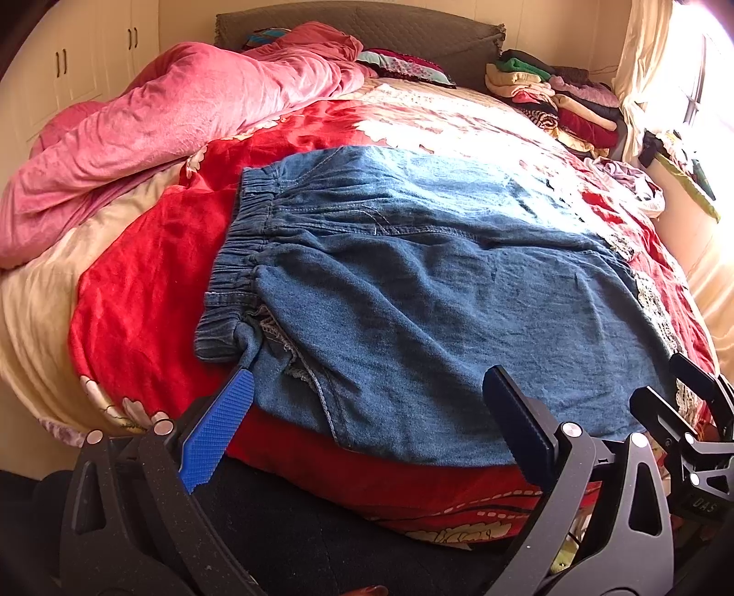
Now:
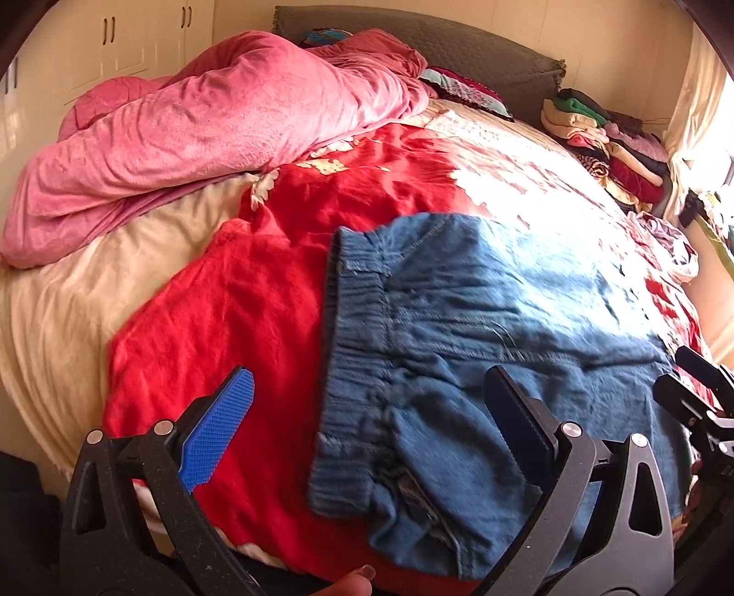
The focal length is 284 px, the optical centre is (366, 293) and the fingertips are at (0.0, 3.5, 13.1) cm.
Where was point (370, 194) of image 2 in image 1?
[275, 146]
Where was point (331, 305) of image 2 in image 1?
[233, 218]
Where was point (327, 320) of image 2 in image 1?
[228, 227]
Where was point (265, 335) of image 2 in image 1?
[184, 246]
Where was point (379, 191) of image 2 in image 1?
[282, 143]
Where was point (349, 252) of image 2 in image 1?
[248, 181]
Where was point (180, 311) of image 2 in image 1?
[129, 246]
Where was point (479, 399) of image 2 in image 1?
[344, 259]
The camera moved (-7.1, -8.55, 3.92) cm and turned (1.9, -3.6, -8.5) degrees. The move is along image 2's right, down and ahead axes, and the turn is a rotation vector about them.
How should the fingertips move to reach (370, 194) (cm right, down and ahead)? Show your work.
Same point in image 1: (275, 146)
Lens distortion: too large to triangulate
Depth by eye ~ 28.2 cm
Right of the camera ~ 0.4 cm
Down from the camera ~ -10.3 cm
From the fingertips = (right, down, depth) - fingertips = (0.4, -10.3, 28.2) - (0.0, 3.5, 13.1) = (0.4, -13.8, 15.1) cm
Between the fingers? no
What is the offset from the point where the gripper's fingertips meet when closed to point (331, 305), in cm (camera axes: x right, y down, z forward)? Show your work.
Same point in image 1: (233, 218)
Lens distortion: too large to triangulate
Depth by eye ~ 20.6 cm
Right of the camera = (x - centre x) * depth / focal length = (331 - 366) * 20.6 / 284 = -2.5 cm
Down from the camera = (y - centre y) * depth / focal length = (305 - 293) * 20.6 / 284 = 0.9 cm
From the fingertips = (right, down, depth) - fingertips = (-2.5, 0.9, 20.6) - (0.0, 3.5, 13.1) = (-2.5, -2.6, 7.5) cm
Between the fingers? no
